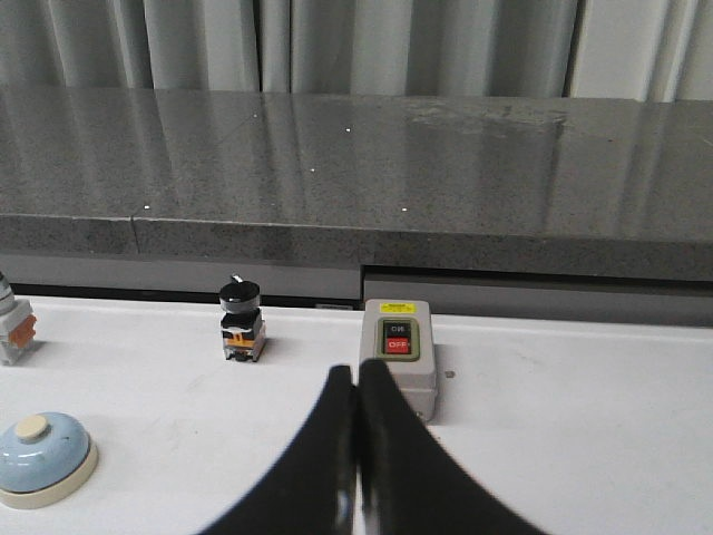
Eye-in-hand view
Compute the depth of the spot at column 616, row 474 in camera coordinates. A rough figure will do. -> ~15 inches
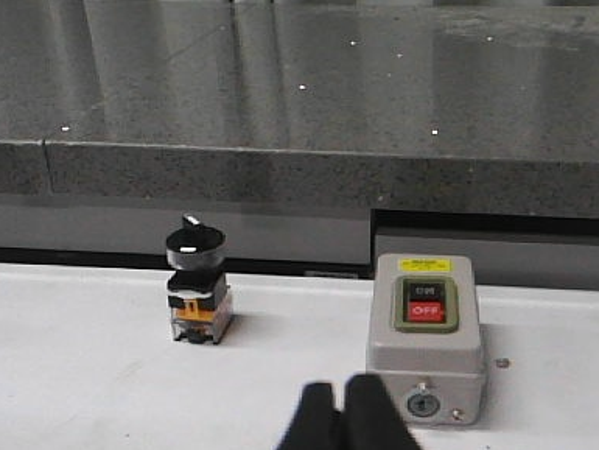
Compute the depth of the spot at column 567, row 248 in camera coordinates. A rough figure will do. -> ~20 inches
